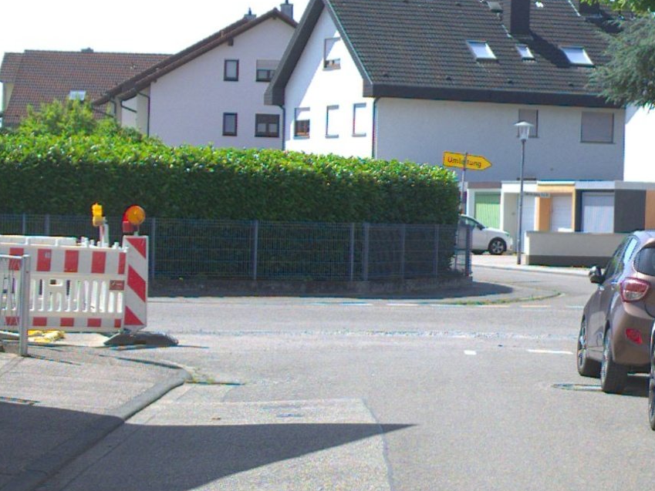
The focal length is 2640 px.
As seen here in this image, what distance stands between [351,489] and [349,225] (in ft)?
110

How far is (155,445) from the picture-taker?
59.5 feet

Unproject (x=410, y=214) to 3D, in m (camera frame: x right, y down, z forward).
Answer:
(1.57, -0.59, 50.08)

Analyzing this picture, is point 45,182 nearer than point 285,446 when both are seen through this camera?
No

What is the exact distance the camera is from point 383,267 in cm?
4904

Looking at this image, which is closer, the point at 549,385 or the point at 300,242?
the point at 549,385

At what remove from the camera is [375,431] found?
18.7 metres

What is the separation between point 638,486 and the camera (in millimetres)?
15095

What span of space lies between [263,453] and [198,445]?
905 mm

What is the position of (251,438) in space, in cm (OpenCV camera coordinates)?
(-52, 133, 1837)

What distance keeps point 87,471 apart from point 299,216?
30965 mm

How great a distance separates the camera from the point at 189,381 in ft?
80.6

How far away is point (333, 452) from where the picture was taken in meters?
17.0

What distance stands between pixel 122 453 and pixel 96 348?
433 inches

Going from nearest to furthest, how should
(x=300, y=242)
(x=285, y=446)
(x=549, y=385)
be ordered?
(x=285, y=446) < (x=549, y=385) < (x=300, y=242)

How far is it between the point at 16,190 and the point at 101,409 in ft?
80.1

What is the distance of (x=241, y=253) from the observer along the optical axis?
4668 centimetres

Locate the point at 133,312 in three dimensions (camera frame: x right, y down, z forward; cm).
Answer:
(-221, 76, 3035)

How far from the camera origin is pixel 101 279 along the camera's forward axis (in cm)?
3006

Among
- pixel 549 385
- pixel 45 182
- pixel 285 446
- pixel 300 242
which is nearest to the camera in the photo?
pixel 285 446

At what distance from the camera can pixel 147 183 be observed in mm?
45293

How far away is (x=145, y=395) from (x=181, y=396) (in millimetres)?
639
